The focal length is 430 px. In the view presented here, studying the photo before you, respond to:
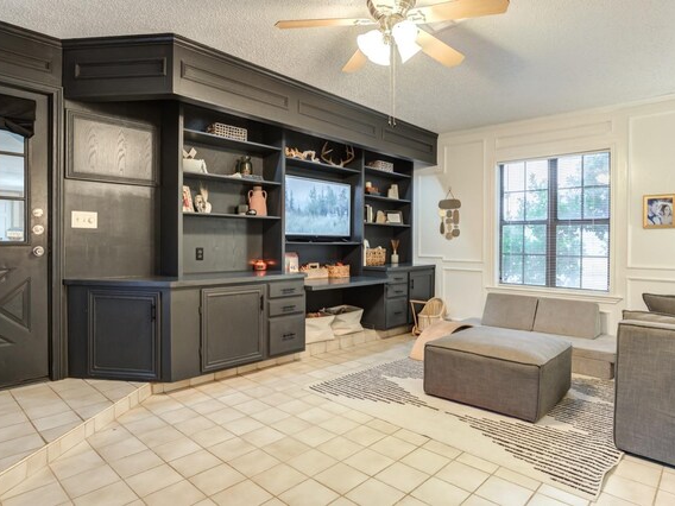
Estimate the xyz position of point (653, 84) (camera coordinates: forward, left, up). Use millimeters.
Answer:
(3744, -2775, 1478)

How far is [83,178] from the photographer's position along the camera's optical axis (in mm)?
3319

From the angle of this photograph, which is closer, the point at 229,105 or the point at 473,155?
the point at 229,105

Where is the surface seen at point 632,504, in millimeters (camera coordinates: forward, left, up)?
(1906, -1321, -1124)

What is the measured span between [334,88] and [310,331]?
7.79 feet

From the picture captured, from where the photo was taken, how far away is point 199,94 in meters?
3.22

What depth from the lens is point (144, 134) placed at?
362cm

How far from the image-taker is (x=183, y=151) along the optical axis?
12.2 ft

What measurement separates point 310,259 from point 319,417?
7.84 ft

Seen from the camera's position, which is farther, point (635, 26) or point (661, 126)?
point (661, 126)

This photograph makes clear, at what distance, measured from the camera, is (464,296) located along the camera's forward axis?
547 centimetres

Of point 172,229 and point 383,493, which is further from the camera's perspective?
point 172,229

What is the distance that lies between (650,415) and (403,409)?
142 centimetres

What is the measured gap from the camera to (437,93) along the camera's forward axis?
159 inches

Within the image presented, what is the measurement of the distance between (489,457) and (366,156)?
12.9ft

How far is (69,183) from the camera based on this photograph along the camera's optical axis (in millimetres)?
3276

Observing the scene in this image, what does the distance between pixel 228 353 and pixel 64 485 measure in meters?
1.57

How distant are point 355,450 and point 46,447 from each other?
1.60 m

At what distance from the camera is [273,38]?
9.90ft

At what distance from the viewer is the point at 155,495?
1.97 meters

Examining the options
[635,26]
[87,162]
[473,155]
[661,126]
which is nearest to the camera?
[635,26]

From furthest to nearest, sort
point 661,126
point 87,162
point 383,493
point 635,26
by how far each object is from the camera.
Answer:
point 661,126
point 87,162
point 635,26
point 383,493

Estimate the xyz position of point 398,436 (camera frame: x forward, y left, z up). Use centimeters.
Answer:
(258, -37, -110)
